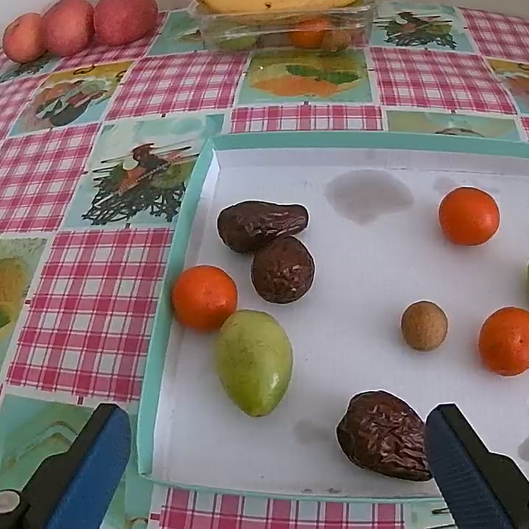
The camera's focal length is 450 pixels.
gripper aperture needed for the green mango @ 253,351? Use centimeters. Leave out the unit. 3.7
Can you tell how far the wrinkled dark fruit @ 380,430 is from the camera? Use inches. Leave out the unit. 7.4
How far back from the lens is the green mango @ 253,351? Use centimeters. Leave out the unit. 20.9
